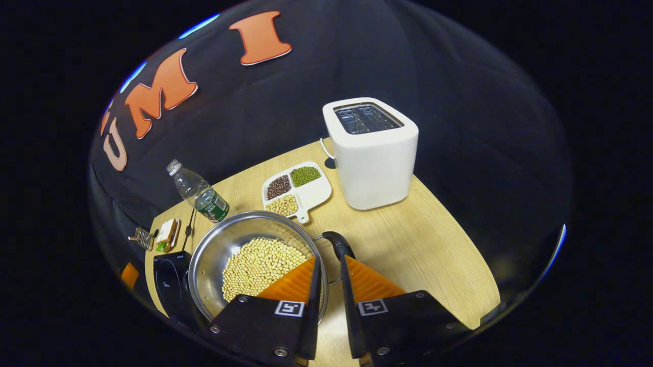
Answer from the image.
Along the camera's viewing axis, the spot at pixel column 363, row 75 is seventeen inches out.
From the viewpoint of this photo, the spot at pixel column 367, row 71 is seventeen inches away.
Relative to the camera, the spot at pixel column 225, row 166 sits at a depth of twenty-two inches.
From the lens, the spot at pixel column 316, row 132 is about twenty-three inches away.
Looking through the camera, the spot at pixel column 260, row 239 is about eleven inches away.
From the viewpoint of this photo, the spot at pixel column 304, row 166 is seventeen inches away.
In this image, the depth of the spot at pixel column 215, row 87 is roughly thirteen inches.
